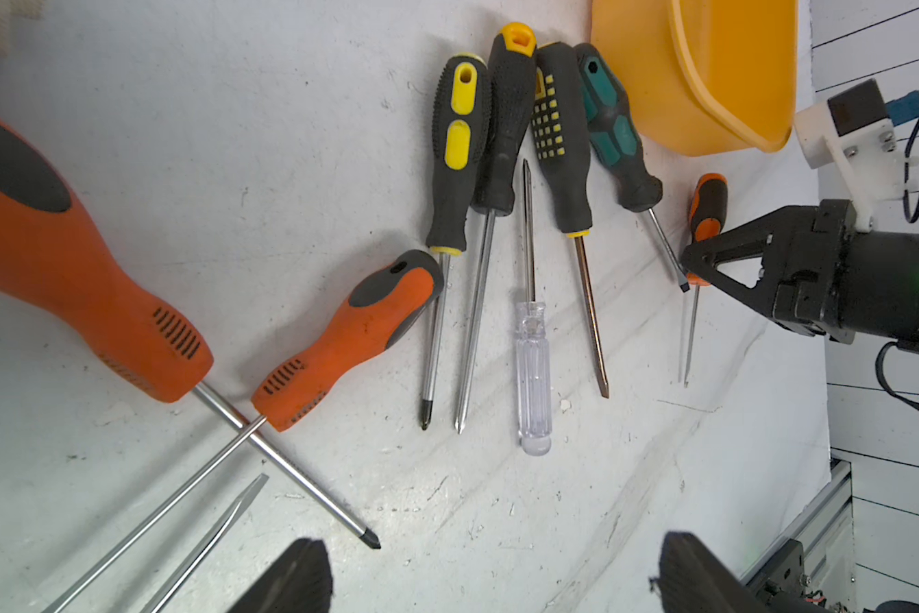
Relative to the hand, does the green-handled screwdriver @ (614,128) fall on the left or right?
right

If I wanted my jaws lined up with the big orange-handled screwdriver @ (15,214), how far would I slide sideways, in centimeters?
10.9 cm left

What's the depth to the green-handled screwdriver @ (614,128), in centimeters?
26.2 cm

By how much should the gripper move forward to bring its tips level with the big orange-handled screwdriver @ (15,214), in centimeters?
4.2 cm

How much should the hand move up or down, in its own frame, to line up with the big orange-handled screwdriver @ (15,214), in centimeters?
5.4 cm up

